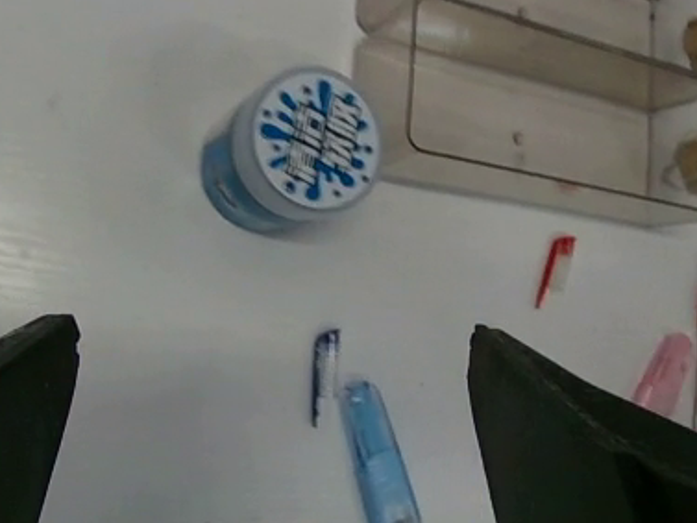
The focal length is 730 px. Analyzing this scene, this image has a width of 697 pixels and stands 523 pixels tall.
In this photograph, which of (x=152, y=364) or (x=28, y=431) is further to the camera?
(x=152, y=364)

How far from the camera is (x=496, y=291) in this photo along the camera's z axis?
1.403 ft

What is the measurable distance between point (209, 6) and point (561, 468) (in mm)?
316

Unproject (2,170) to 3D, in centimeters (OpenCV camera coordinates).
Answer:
(-15.2, -4.0, 30.8)

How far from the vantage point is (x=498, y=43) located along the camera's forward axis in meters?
0.400

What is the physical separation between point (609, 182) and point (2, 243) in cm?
36.1

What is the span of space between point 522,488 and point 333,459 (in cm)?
27.0

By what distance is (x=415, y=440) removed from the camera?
39.6 cm

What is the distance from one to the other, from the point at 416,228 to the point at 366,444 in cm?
12.0

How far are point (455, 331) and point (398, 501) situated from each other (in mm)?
98

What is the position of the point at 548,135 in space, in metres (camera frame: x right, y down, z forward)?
(0.121, -0.077, 0.452)

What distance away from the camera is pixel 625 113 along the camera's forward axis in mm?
485

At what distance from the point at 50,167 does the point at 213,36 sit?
0.104 meters

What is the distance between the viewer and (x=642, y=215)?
44.8 centimetres

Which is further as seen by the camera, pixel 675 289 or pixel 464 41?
pixel 675 289

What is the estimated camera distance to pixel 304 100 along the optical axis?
0.989 ft

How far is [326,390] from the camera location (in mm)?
373

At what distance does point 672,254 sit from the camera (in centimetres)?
49.6

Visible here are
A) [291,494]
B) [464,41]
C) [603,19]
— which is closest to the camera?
[291,494]

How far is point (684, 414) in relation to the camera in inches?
19.31

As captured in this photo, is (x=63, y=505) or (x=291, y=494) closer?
(x=63, y=505)

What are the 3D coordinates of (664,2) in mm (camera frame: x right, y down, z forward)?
(209, -172, 493)

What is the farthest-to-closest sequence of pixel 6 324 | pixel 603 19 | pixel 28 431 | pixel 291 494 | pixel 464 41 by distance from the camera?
pixel 603 19
pixel 464 41
pixel 291 494
pixel 6 324
pixel 28 431
